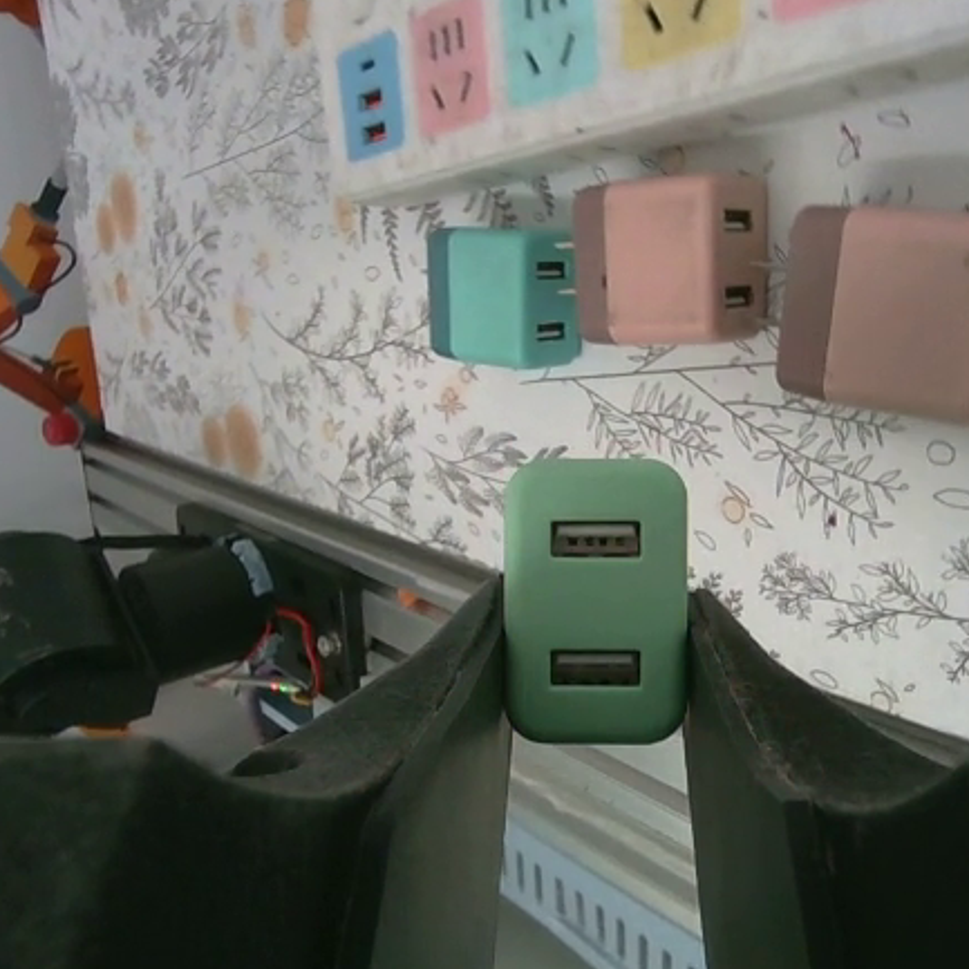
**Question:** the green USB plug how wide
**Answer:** About 2.5 cm.

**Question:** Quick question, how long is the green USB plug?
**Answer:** About 3.9 cm.

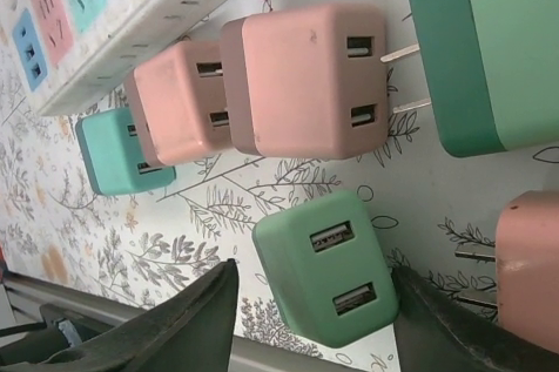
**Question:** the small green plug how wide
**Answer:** About 3.5 cm.

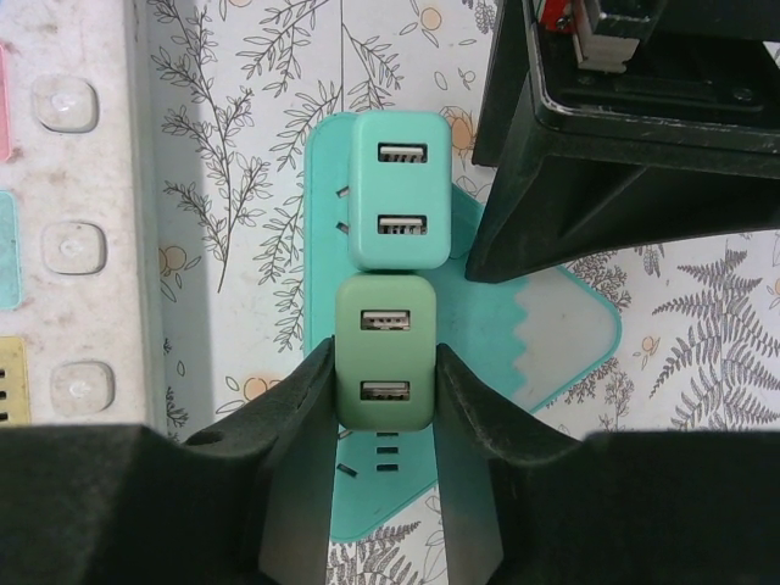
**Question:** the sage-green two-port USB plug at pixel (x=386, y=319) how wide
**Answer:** About 2.5 cm.

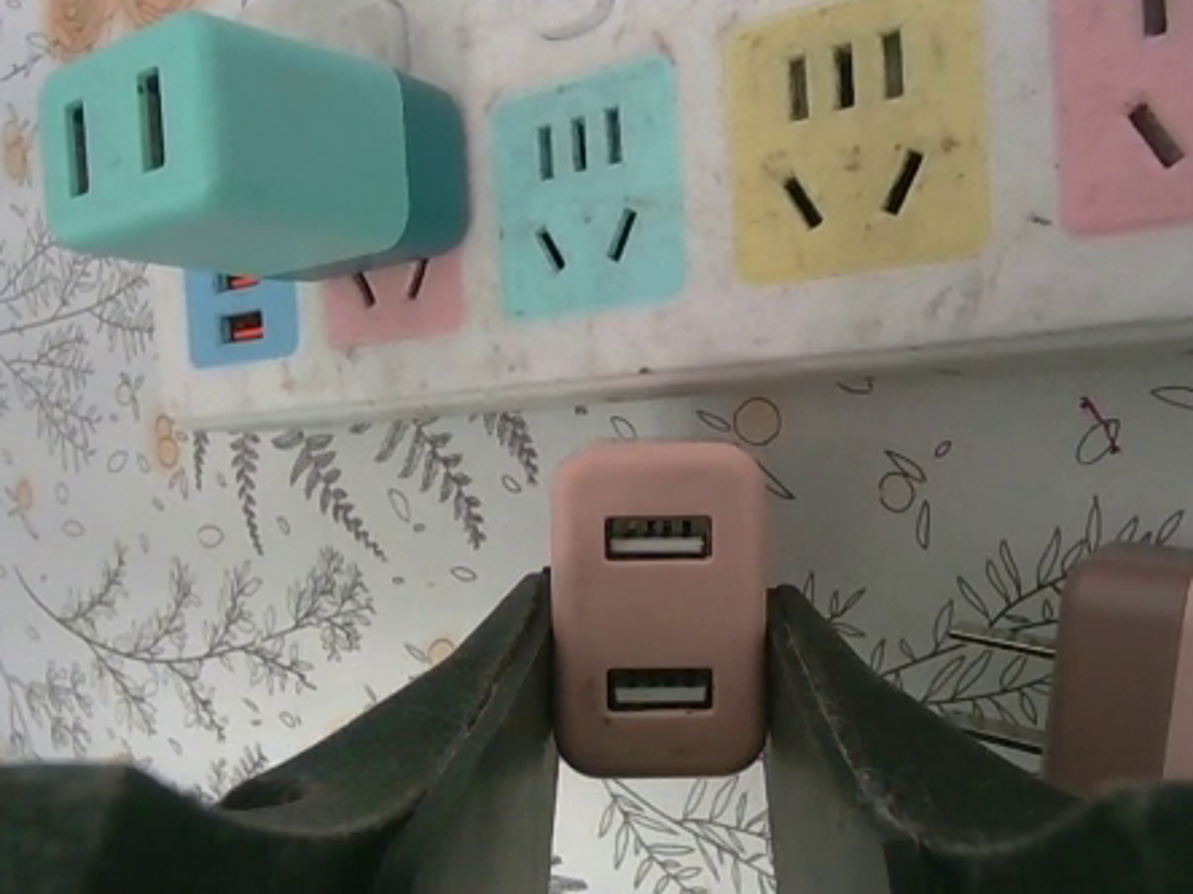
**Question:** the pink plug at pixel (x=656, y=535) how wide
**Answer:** About 2.5 cm.

